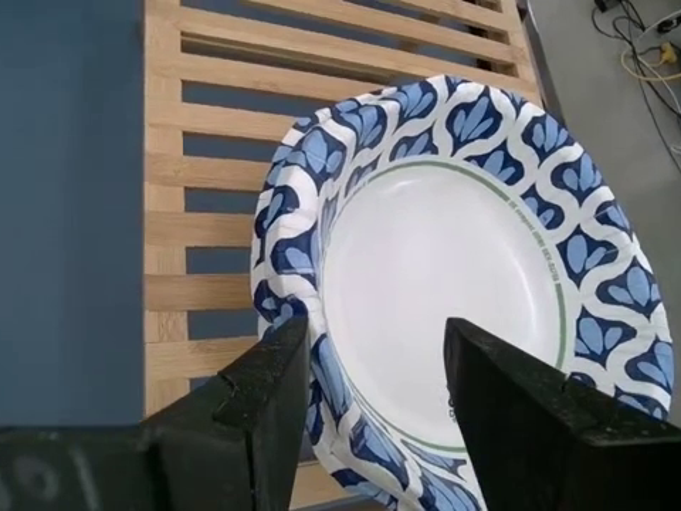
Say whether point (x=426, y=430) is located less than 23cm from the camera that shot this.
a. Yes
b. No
a
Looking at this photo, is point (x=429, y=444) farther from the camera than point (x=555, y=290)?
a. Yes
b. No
b
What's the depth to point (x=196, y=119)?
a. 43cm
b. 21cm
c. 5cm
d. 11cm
b
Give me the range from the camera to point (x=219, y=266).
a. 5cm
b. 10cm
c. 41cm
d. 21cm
d
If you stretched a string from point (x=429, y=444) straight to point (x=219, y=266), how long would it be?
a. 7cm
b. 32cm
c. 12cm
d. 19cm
c
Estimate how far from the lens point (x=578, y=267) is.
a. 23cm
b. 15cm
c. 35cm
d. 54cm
a
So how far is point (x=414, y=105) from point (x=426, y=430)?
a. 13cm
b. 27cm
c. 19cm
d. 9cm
a
